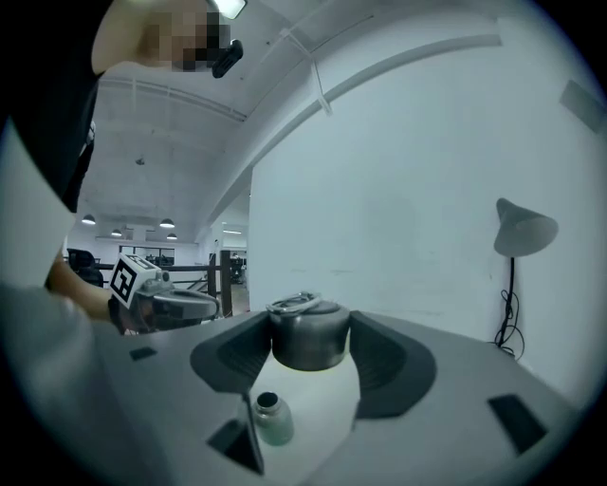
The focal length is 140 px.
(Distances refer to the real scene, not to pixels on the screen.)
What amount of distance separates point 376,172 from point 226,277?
242.0 centimetres

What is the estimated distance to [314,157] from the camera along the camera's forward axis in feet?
2.665

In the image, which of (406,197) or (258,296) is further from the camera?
(258,296)

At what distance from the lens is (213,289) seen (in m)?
2.313

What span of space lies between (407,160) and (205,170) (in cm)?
494.6

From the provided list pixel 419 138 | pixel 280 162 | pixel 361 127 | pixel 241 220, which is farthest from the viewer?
pixel 241 220

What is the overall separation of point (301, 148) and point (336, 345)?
3.623ft

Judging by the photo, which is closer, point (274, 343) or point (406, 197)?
point (274, 343)

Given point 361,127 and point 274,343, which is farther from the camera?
point 361,127

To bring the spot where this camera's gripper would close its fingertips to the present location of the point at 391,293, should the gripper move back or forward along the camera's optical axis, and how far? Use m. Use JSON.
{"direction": "forward", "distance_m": 0.366}

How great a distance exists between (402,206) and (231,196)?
2.524 metres

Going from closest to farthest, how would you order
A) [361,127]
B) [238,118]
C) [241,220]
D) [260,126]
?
[361,127] → [260,126] → [238,118] → [241,220]

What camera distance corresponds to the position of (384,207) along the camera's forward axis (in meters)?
0.519

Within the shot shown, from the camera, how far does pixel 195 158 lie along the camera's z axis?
9.621ft

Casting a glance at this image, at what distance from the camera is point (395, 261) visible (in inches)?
18.81

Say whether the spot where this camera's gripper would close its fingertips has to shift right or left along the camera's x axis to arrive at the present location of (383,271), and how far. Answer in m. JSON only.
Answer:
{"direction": "right", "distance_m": 0.298}

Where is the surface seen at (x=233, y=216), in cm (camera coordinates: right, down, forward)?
(-257.3, -85.1, 462.7)

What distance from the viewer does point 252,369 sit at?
0.071m

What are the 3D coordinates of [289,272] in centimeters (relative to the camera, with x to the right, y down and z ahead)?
(-11.2, 19.9, 88.2)

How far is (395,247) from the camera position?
1.575ft

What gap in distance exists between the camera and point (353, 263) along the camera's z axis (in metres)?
0.596

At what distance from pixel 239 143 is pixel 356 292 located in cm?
273.5

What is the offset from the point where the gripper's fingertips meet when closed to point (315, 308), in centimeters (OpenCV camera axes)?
(1.3, -0.3, -0.7)

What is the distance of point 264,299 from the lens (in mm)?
1086

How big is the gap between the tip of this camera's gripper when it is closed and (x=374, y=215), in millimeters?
543

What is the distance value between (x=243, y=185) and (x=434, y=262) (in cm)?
224.0

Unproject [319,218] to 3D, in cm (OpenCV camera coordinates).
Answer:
(6.1, -11.9, 75.0)
